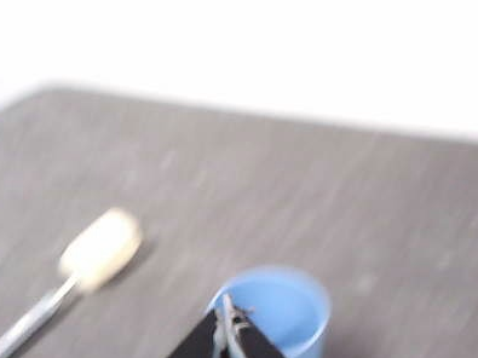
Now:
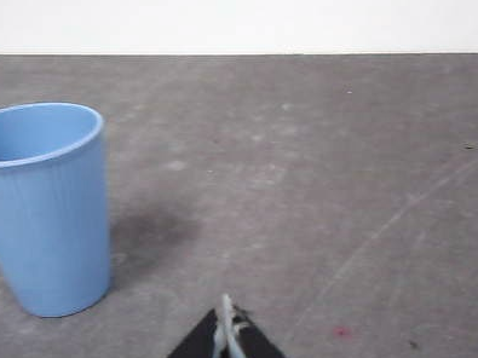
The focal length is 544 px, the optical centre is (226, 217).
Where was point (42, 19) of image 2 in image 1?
[251, 86]
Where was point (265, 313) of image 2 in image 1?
out of view
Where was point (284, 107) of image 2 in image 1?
[477, 219]
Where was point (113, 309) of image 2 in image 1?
out of view
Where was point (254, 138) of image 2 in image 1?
[444, 259]
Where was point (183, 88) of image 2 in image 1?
[375, 177]
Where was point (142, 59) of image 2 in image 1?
[335, 129]
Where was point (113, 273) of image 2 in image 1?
out of view
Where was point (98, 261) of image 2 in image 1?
out of view
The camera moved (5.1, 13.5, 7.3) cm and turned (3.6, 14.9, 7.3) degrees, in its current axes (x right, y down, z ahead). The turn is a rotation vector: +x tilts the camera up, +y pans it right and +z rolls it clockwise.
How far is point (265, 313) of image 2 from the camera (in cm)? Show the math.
In image 1: out of view, so can't triangulate
Estimated depth ≈ 31.7 cm
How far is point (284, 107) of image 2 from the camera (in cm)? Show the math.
In image 1: (477, 219)
Lens distortion: small
Corrected for the turn = (477, 219) rotated by (-3.6, -14.9, -7.3) degrees = (322, 231)
Shift in y = 231 - 107 = 124 px
Pixels from centre = 231 - 217 = 14 px
Depth = (focal length * move down - pixels from centre * move ahead) / shift = (544 * 13.5 - 14 * 7.3) / 124 = (7344 - 102.2) / 124 = 7241.8 / 124 = 58.4 cm
